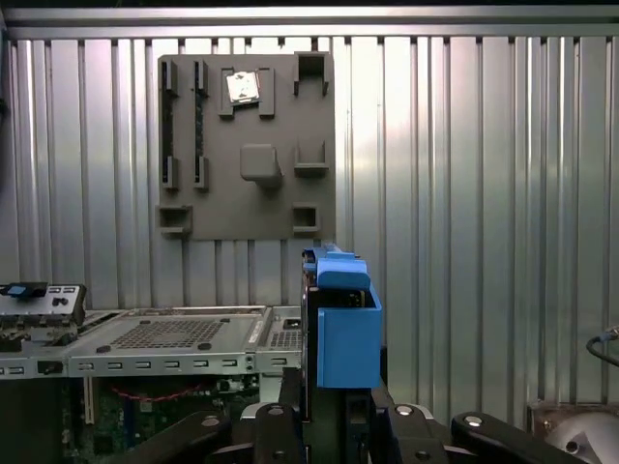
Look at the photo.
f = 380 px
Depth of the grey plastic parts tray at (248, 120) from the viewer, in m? 0.445 m
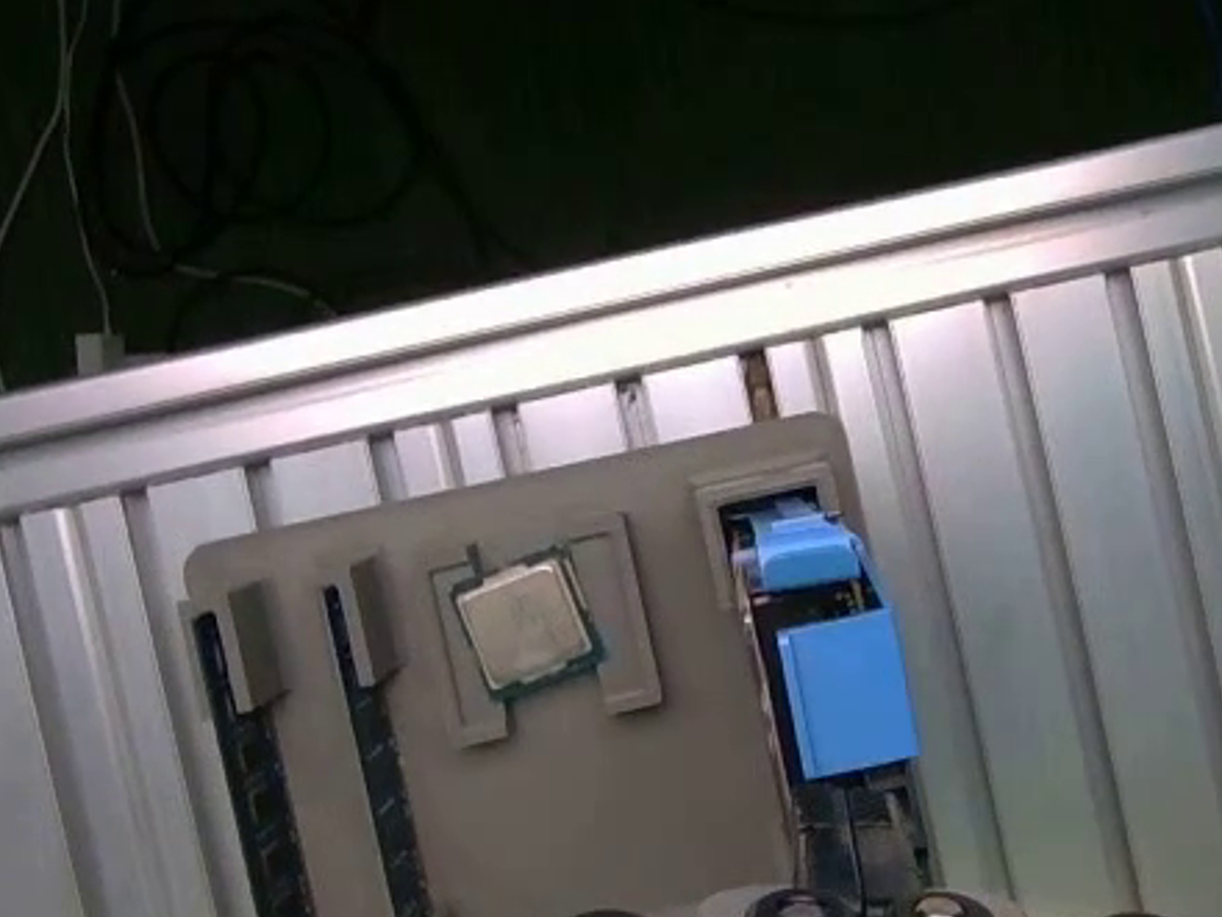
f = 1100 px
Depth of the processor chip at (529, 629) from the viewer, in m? 0.325 m
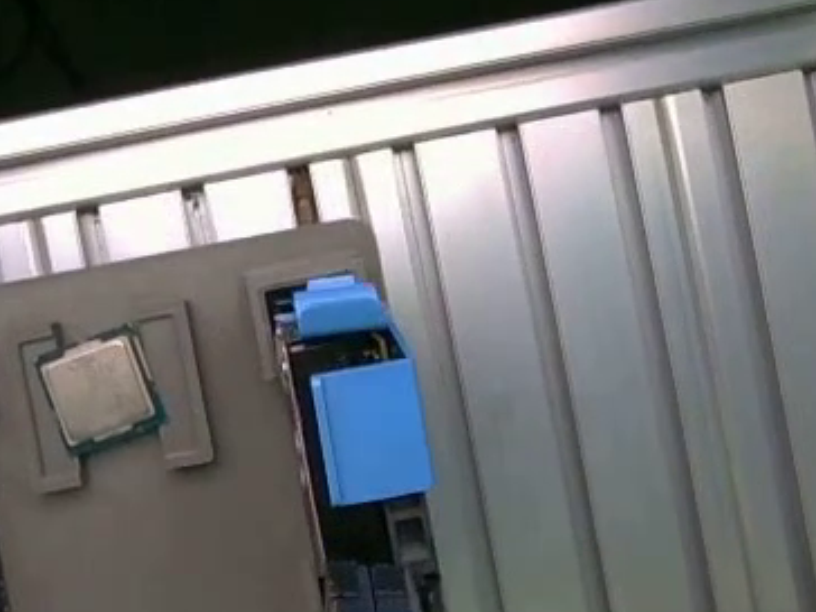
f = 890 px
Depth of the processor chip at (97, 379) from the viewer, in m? 0.309 m
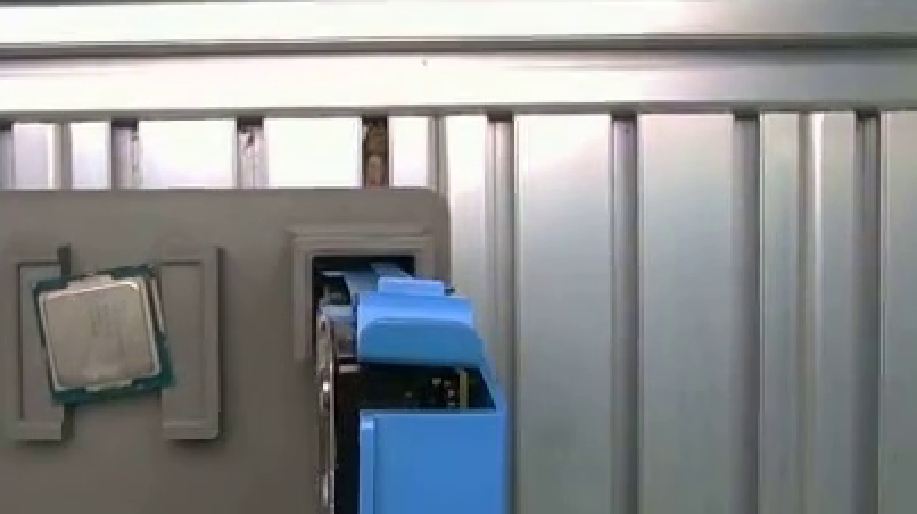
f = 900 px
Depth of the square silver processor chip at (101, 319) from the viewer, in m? 0.267 m
